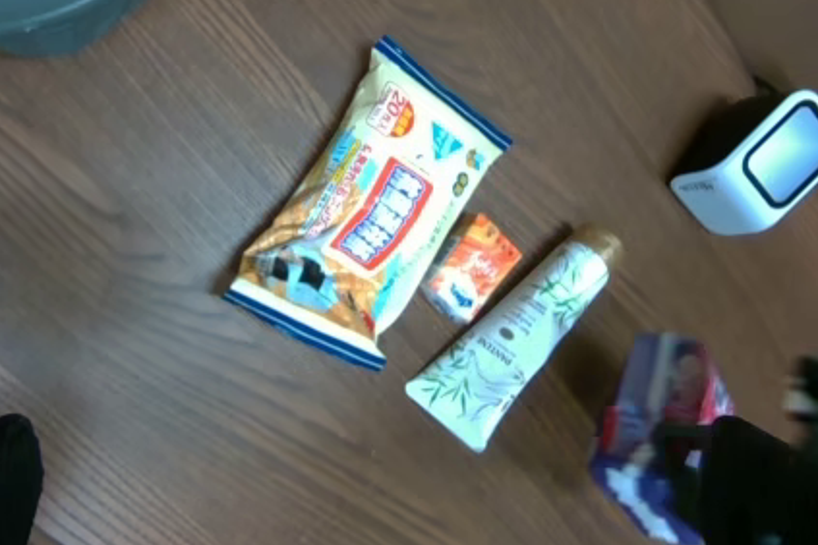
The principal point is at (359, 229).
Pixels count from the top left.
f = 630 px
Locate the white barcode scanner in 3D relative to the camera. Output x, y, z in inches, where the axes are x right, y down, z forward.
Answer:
(14.2, -2.8, 21.6)
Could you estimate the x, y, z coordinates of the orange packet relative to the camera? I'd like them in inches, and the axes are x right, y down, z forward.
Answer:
(3.7, 0.9, 19.6)
